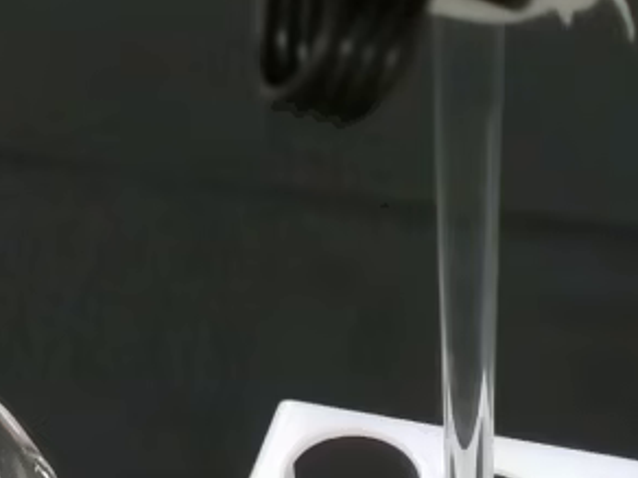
- Range to point (516,114)? (in millimeters)
- 551 millimetres.
- From where this photo was taken, how far away is point (97,81)? (in millimeters)
- 584 millimetres.
- Is point (53,433) nearer the camera than point (427,180) is?
- Yes.
- Is it the case that point (296,247) lies farther from the camera than point (149,426)?
- Yes.
- Find the distance between point (108,343) and the camera. (in millimeters)
- 460 millimetres.
